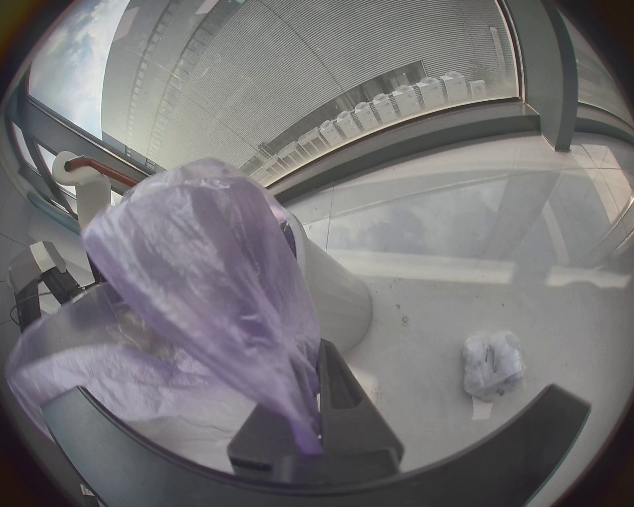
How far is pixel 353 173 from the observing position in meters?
0.489

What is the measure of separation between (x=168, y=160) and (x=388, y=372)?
1.047 m

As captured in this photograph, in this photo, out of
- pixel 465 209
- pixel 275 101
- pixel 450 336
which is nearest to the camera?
pixel 450 336

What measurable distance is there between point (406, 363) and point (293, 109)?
2.099 ft

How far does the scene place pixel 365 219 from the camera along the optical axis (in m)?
0.410

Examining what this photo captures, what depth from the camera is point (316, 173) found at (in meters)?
0.520

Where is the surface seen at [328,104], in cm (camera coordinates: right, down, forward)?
(3.5, -39.4, 36.2)

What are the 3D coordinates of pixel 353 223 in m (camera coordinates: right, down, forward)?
(0.096, -0.078, 0.427)

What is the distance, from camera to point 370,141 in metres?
0.421

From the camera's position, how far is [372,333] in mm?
300

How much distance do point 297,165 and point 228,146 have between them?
26.5 centimetres

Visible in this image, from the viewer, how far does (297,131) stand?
0.451 meters

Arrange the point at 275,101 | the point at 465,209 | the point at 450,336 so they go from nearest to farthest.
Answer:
the point at 450,336 → the point at 465,209 → the point at 275,101

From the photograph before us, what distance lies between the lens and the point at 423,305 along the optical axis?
0.862ft

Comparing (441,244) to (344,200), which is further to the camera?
(344,200)

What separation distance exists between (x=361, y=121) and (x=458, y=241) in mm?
393

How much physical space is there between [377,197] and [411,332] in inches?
12.46

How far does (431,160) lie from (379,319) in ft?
1.298

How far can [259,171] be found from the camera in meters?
0.621

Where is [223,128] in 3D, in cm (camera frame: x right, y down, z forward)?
(-30.3, -41.3, 44.5)

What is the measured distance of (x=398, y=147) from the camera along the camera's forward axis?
0.374m

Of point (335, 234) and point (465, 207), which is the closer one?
point (465, 207)

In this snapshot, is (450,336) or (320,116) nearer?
(450,336)
